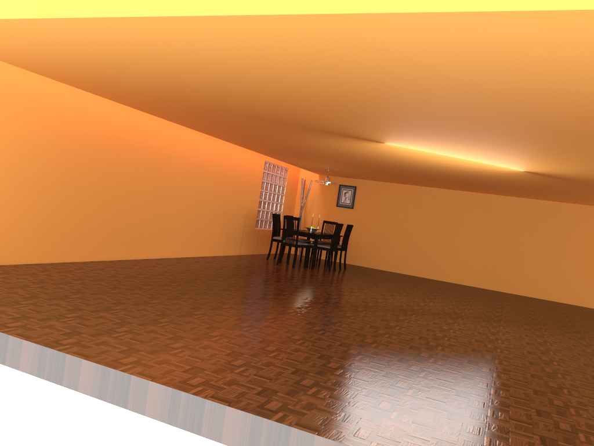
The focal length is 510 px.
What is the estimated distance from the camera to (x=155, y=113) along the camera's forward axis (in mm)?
5569

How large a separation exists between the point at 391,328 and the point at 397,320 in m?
0.44

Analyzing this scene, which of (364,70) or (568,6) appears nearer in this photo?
(568,6)

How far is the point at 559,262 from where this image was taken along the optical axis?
889cm

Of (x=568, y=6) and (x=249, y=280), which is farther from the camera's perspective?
(x=249, y=280)

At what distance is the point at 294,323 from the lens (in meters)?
4.10

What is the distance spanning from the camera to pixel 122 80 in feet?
13.4

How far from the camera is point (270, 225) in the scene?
9932 millimetres

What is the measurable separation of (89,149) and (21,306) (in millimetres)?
2541

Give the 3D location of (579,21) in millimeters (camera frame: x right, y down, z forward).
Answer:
(1022, -730, 1862)

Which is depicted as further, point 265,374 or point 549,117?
point 549,117

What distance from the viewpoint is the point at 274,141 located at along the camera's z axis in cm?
644

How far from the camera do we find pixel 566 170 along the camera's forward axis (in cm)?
533

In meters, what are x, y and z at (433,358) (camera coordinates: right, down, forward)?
(0.96, 0.96, 3.63)

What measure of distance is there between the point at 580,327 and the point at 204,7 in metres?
5.88

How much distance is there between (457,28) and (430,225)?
794 centimetres

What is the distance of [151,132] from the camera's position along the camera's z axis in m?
6.38

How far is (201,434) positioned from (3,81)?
3789mm

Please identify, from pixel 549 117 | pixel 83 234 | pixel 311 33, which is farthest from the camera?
pixel 83 234

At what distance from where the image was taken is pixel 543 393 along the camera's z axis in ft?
10.4

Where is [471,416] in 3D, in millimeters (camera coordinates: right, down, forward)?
(870, 965, 2567)

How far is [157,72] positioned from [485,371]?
307 cm

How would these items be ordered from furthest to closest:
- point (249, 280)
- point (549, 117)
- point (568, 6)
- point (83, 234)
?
point (249, 280)
point (83, 234)
point (549, 117)
point (568, 6)
